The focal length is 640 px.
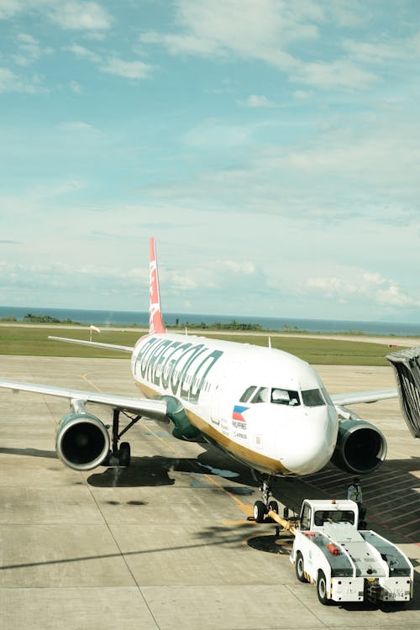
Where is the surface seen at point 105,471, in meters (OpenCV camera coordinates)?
(-3.69, 5.53, 22.75)

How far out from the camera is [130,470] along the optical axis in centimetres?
2298

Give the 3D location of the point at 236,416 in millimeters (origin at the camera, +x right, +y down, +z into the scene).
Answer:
(702, 2686, 17094)

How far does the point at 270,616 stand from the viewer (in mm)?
11742

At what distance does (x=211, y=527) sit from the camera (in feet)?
55.4

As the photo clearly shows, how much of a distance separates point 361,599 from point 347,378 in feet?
152

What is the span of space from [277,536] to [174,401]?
723 cm

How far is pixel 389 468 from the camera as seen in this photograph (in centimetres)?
2561

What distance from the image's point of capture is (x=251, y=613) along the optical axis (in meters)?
11.9

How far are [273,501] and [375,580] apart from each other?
17.3ft

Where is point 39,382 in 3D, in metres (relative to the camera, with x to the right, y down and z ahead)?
(-11.93, 4.74, 45.19)

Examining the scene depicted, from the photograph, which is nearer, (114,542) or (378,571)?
(378,571)

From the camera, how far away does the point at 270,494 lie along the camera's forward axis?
1833 cm

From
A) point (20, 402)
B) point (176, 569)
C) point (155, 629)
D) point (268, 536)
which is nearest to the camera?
point (155, 629)

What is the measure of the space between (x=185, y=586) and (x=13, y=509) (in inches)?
267

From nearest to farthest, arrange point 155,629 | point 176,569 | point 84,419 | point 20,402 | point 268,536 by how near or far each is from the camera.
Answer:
point 155,629, point 176,569, point 268,536, point 84,419, point 20,402

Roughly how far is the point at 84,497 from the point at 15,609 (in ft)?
25.4

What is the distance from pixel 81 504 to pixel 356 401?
10.7 metres

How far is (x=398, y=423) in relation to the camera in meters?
36.8

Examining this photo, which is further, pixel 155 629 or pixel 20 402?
pixel 20 402

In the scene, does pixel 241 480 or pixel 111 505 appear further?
pixel 241 480

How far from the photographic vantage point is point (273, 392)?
16.2 metres

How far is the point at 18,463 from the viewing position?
23391 millimetres
